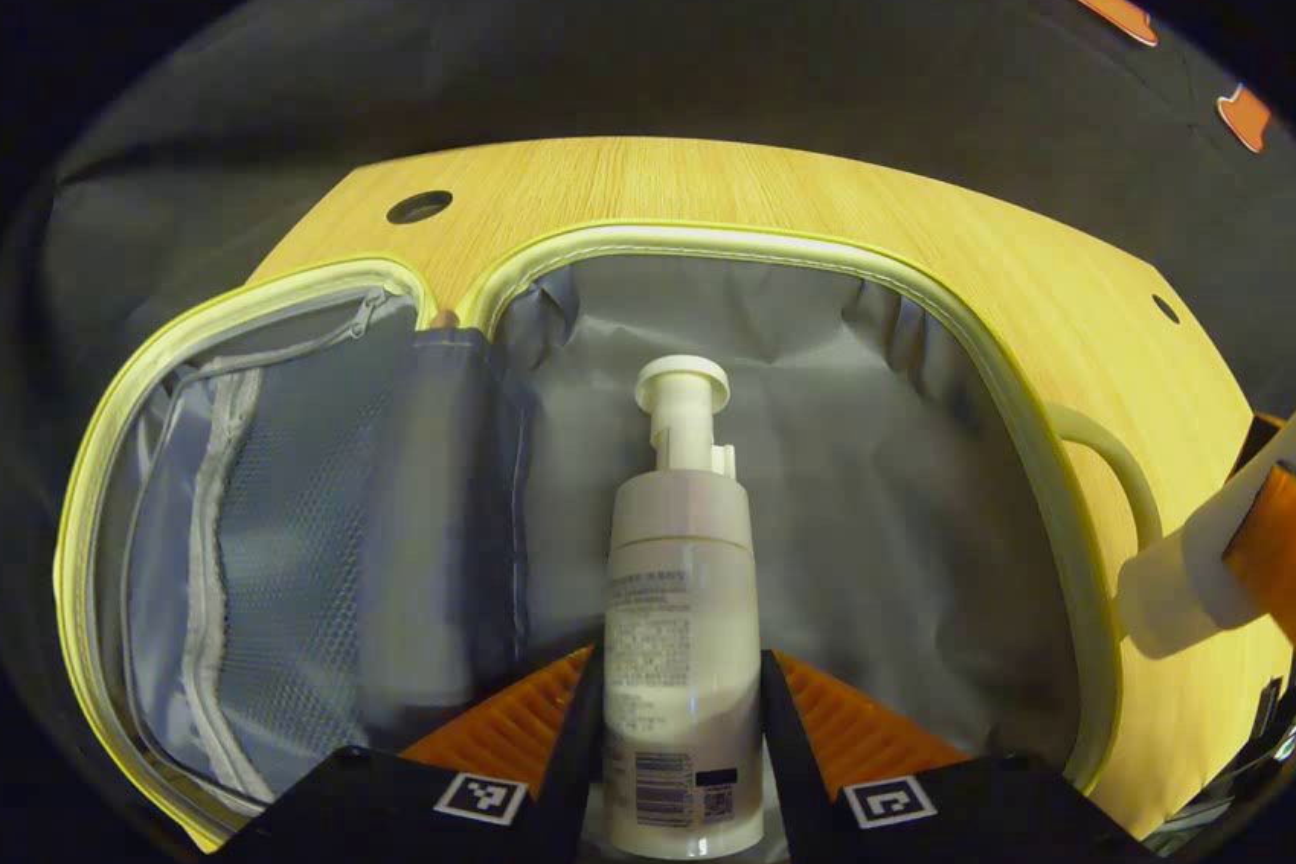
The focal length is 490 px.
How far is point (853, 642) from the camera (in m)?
0.170
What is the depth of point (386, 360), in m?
0.186
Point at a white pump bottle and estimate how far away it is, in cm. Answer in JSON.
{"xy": [682, 611], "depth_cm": 12.6}
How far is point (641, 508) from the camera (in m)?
0.146
